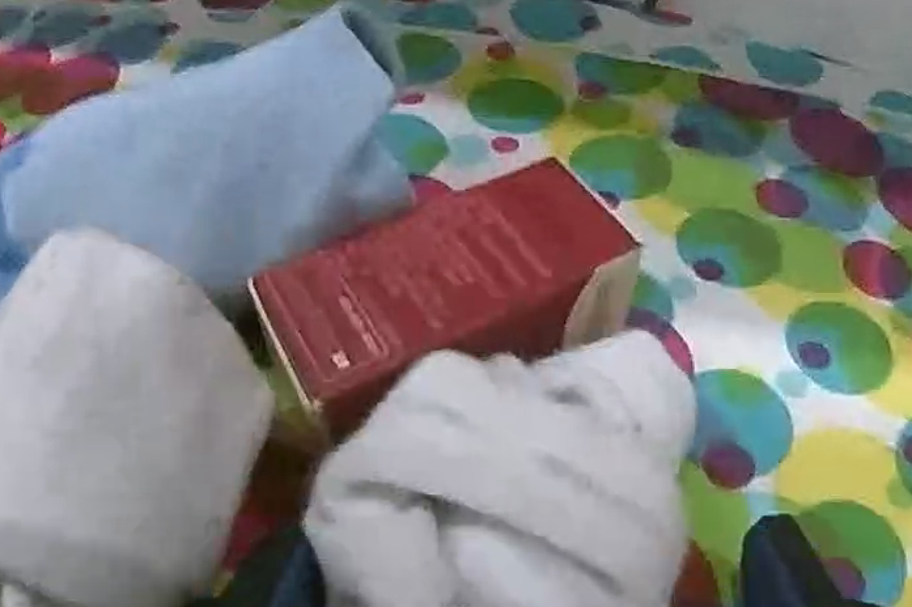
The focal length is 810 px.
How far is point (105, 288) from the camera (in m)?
0.09
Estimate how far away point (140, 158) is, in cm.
13.1
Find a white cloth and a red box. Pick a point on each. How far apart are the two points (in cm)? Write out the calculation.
White cloth: at (500, 525), depth ≈ 10.2 cm
Red box: at (516, 264), depth ≈ 13.1 cm
Gap in the image plane ≈ 3.5 cm
Depth gap = 13.1 − 10.2 = 2.9 cm
Distance = √(gap in the image plane² + depth gap²) = √(3.5² + 2.9²) = 4.5 cm
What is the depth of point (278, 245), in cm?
12.9
